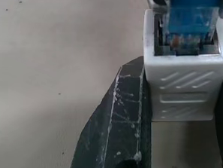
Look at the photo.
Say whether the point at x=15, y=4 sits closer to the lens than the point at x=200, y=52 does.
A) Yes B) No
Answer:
B
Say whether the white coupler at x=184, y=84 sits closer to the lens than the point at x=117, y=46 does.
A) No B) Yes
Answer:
B
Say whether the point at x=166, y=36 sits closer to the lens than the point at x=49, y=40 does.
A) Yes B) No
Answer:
A
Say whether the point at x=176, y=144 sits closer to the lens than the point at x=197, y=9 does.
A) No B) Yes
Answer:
A
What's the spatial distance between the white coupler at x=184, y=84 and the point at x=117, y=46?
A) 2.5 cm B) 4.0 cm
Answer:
B
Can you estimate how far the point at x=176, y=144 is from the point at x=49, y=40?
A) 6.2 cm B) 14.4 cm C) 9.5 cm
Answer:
A
